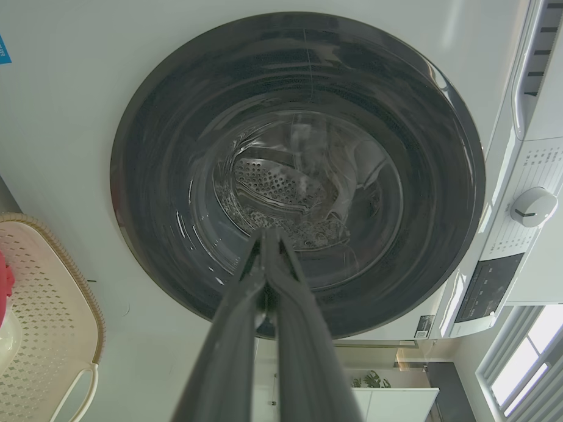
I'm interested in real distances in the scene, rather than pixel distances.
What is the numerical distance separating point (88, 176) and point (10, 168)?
129 mm

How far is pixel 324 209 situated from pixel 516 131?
0.26m

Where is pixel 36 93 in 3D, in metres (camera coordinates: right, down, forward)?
(-0.317, -0.154, 0.364)

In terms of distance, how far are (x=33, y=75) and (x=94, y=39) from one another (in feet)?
0.33

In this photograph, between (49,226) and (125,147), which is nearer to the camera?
(125,147)

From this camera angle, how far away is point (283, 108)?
36.0cm

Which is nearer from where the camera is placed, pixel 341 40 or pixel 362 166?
pixel 341 40

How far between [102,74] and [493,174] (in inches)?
20.23

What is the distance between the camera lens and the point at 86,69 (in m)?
0.35

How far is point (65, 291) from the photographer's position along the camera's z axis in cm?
42.4

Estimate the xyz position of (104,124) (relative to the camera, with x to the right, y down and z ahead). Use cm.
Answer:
(-23.1, -11.4, 37.9)

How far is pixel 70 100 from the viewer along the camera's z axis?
367mm

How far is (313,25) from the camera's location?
31.9 cm

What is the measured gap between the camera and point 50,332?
1.500 ft

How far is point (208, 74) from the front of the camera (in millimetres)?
328

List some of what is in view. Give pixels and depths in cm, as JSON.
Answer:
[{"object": "basket", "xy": [50, 311], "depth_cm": 44.1}]

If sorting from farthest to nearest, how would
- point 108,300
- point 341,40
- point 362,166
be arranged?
1. point 108,300
2. point 362,166
3. point 341,40

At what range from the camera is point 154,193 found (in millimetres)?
396
